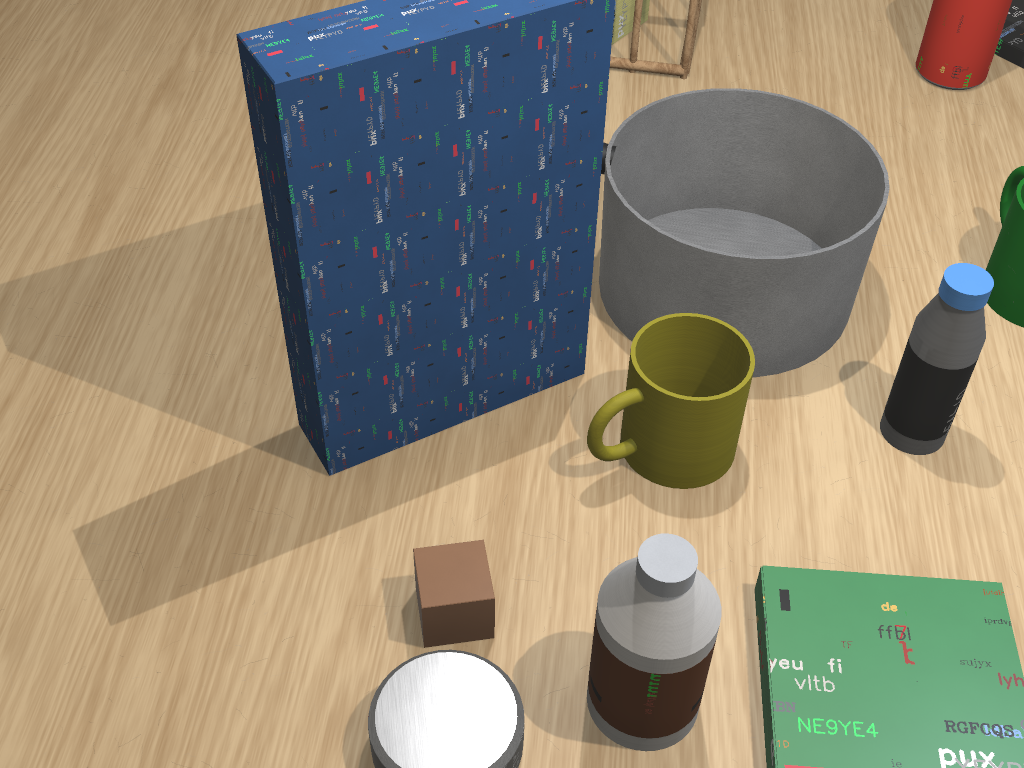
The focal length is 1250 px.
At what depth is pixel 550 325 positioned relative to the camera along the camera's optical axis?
0.850 metres

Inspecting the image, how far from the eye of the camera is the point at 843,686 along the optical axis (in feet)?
2.312

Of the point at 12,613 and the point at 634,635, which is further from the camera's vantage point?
the point at 12,613

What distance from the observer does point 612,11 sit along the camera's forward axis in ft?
2.283

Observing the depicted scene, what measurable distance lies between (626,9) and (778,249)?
33.9 cm

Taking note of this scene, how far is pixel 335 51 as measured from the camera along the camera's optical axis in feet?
2.091

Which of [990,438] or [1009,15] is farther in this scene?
[1009,15]

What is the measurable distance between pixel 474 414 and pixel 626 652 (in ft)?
0.895

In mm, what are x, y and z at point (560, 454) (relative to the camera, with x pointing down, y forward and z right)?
(48, 853, 33)

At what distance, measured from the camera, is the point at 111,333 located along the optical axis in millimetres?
928

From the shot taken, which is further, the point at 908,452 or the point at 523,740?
the point at 908,452

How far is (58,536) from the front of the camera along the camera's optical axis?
2.622 ft

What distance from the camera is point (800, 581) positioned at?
2.472 feet

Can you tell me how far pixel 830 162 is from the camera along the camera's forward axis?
3.138 feet

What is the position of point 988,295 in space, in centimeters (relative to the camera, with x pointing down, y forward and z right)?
(-5.4, 76.7, 29.1)

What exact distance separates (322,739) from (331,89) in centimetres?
35.6

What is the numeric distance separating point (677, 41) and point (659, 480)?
1.831ft
